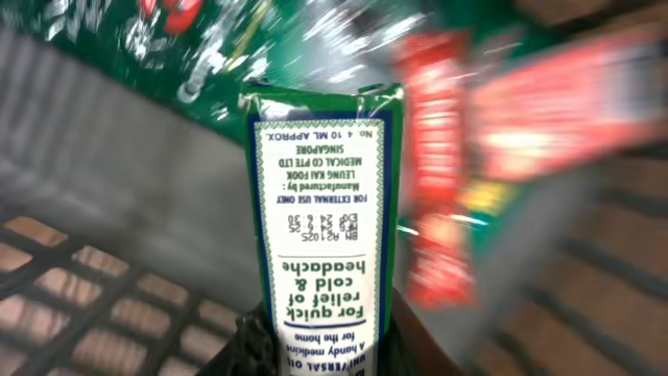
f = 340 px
- the green-and-white medicated oil box near (325, 198) z-depth: 5.9cm
- range to point (449, 76): 20.0cm
- point (565, 48) z-depth: 19.8cm
- point (138, 80) / the green-and-white medicated oil box near (325, 198) distance: 18.7cm
- depth at point (435, 41): 19.7cm
- point (438, 100) distance to camera: 20.2cm
- point (514, 140) distance from lens: 20.8cm
- depth at point (138, 80): 19.5cm
